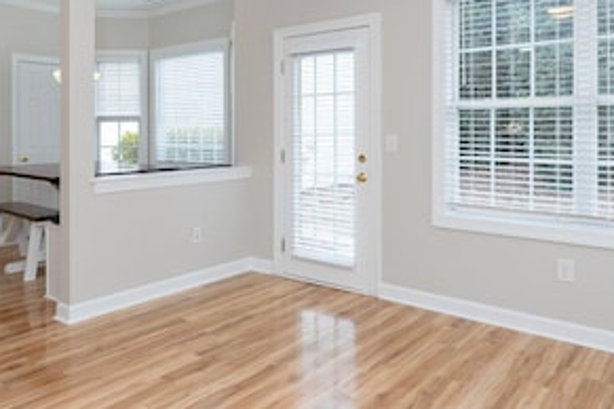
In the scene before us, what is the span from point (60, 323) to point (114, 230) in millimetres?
700

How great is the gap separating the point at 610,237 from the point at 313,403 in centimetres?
201

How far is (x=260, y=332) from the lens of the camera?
3584 mm

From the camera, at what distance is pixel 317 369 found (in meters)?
3.10

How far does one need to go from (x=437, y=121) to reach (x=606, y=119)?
3.19 ft

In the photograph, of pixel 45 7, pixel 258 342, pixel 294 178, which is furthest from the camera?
pixel 45 7

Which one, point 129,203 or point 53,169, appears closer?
point 129,203

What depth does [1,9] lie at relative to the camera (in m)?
5.60

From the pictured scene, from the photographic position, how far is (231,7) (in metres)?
6.04

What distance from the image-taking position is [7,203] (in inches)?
209

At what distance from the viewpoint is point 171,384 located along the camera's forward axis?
111 inches

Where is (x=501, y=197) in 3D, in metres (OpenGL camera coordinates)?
(1.25, 0.08, -3.89)

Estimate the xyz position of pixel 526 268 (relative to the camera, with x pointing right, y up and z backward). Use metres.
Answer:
(1.34, -0.37, -3.77)

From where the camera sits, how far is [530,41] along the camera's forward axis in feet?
12.0

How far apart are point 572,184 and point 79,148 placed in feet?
10.3

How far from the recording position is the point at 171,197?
4248 mm

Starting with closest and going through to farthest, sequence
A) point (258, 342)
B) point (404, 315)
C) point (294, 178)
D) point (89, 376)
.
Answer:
point (89, 376) < point (258, 342) < point (404, 315) < point (294, 178)

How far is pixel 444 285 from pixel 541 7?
1939mm

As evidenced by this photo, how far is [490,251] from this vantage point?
3.89 metres

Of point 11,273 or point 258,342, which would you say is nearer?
point 258,342

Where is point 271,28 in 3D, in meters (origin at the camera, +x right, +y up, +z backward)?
(-0.33, 1.55, -4.70)

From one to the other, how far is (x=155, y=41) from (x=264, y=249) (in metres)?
3.45

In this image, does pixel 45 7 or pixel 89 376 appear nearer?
pixel 89 376
